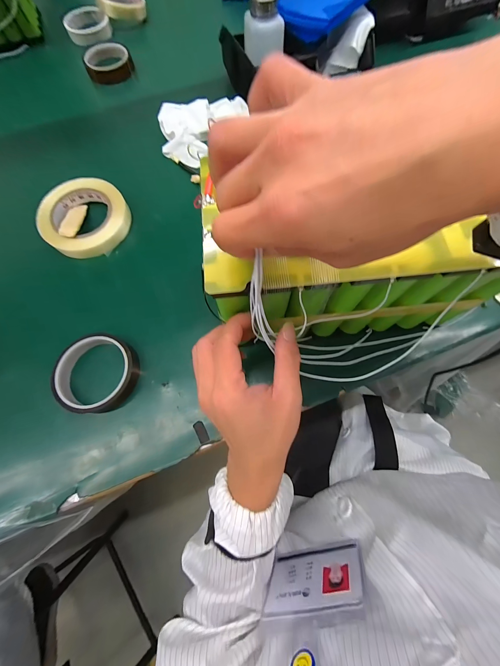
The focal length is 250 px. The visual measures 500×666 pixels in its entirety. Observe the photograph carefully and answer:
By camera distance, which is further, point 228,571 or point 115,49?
point 115,49

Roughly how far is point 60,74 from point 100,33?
137mm

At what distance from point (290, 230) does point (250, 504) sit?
0.215m

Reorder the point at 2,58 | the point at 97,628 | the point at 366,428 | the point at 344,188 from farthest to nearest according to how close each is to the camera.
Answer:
the point at 97,628 > the point at 2,58 > the point at 366,428 > the point at 344,188

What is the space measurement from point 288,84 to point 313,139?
2.07 inches

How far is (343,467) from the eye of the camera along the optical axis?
1.273 ft

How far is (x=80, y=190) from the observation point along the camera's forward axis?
0.376 metres

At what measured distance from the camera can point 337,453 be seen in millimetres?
413

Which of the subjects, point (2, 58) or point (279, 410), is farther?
point (2, 58)

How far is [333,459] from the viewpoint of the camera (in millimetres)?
409

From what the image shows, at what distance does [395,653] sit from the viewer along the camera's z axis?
0.160 m

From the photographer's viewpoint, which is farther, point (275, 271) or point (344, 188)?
point (275, 271)

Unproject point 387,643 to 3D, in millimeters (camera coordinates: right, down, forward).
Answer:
(91, 206, 167)

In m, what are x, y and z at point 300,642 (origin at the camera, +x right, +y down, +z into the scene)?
(0.040, 0.243, 0.198)

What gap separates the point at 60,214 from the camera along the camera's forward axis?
0.370 meters

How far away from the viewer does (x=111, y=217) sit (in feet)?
1.198

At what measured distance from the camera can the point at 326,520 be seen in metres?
0.298

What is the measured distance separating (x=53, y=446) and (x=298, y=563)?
58.1 centimetres

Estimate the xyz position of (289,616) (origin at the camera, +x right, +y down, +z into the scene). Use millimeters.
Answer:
(35, 248, 221)

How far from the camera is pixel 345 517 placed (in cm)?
28.2

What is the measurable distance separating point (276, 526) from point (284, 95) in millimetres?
302

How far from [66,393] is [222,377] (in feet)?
0.748

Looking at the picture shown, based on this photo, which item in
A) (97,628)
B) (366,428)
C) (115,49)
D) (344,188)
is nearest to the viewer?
(344,188)
